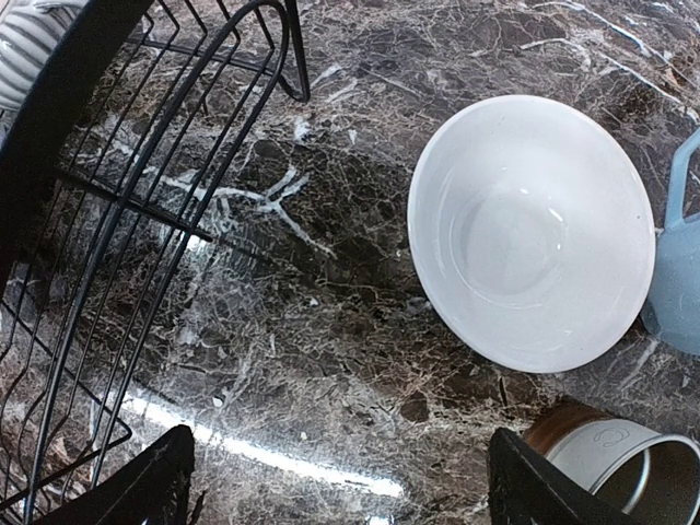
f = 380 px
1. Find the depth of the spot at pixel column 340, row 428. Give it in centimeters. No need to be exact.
about 19 centimeters
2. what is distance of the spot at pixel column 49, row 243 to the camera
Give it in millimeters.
about 219 millimeters
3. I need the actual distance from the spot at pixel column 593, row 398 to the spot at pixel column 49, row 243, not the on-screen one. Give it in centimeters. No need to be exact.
about 38 centimeters
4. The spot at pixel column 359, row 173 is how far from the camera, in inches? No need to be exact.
about 8 inches
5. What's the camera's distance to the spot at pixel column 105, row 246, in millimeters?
about 97 millimeters
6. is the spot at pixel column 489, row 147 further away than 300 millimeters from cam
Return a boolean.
false
